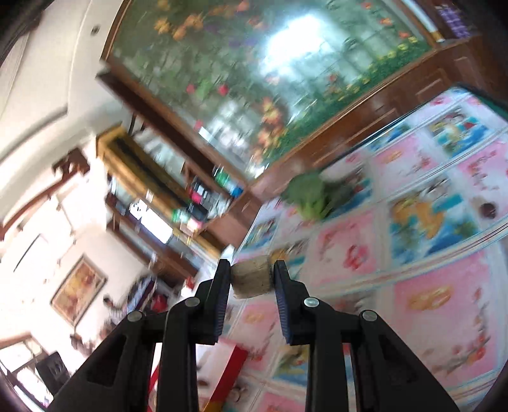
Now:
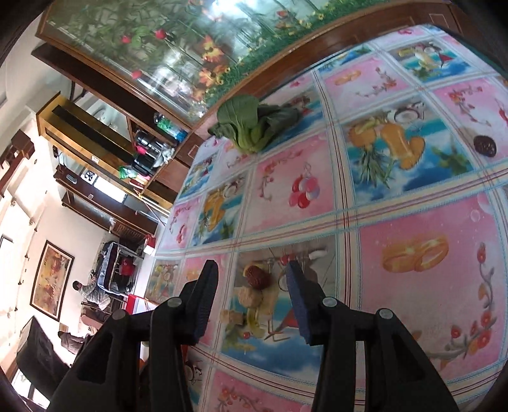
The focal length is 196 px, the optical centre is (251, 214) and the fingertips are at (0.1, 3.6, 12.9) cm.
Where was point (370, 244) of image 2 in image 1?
[399, 294]
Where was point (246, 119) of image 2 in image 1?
[311, 194]
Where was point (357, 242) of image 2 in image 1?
[390, 294]
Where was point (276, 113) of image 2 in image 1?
[335, 190]
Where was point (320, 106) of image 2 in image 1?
[370, 184]
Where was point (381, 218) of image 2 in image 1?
[408, 275]
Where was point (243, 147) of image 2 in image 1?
[307, 217]
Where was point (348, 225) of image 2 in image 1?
[386, 281]
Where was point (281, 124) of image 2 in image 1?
[339, 200]
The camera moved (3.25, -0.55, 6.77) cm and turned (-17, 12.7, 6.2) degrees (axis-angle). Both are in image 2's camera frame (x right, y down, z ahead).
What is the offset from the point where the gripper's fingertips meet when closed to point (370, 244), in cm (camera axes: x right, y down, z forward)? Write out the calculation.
Match in image 1: (399, 294)
Lens distortion: too large to triangulate
Depth by eye ≈ 12.6 cm
Right of the camera ≈ 8.9 cm
Down from the camera ≈ 2.3 cm
From the fingertips = (right, down, depth) - fingertips = (8.9, 2.3, 12.6) - (0.1, 3.6, 12.9) = (8.8, -1.3, -0.3) cm
Between the fingers? no
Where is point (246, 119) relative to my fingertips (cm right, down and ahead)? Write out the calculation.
Match in image 1: (311, 194)
Lens distortion: too large to triangulate
Depth by eye ≈ 27.0 cm
Right of the camera ≈ -0.8 cm
Down from the camera ≈ -14.3 cm
From the fingertips = (right, down, depth) - fingertips = (-0.8, -14.3, 27.0) - (0.1, 3.6, 12.9) = (-0.9, -17.9, 14.1) cm
Between the fingers? no
